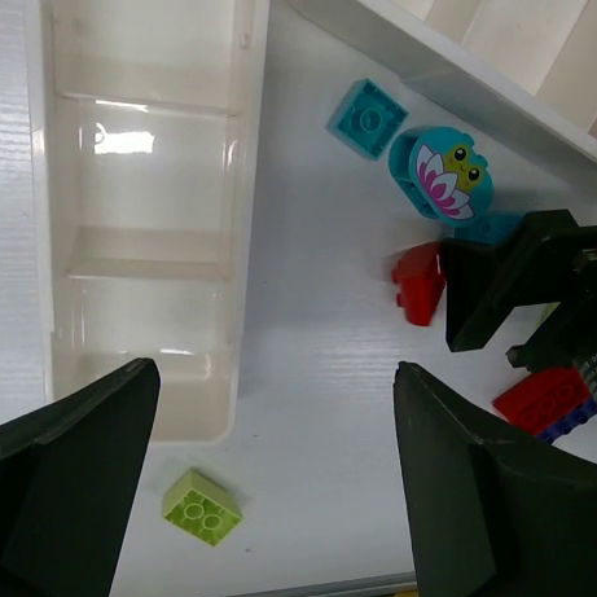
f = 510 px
**Suppose someone pokes the white tray at 148,104 so it slides right in the picture; does it go toward the centre or away from the centre of the frame?**
toward the centre

**If the gripper moved sideways into the red lego at 418,275, which side of the gripper, right or left, would trail behind the contact, as the camera sees it?**
left

**From which side should air be blown at the red lego at 418,275 to move it away from the photo's middle, right or left?**
left

